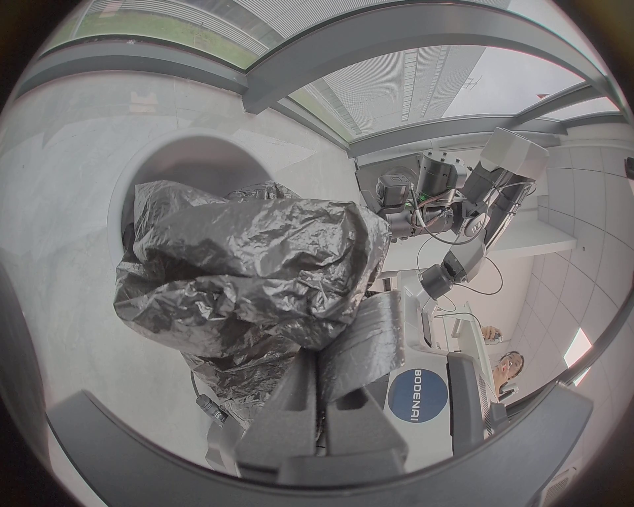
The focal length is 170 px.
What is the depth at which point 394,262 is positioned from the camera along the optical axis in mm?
2005

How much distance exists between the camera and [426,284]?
1.266 feet

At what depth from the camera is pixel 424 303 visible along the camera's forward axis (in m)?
0.366

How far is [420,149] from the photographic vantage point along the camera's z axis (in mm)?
1514

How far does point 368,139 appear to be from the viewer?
4.963ft

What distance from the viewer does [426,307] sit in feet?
1.191

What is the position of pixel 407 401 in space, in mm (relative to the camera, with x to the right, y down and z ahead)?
(109, 180, 152)

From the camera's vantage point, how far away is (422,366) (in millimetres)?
189

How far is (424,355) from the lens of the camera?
205mm

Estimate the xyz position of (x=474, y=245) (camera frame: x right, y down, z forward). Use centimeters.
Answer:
(37.4, -2.0, 31.9)

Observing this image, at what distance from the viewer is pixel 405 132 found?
1.321 meters

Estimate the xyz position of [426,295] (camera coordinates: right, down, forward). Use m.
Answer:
(0.268, 0.103, 0.376)
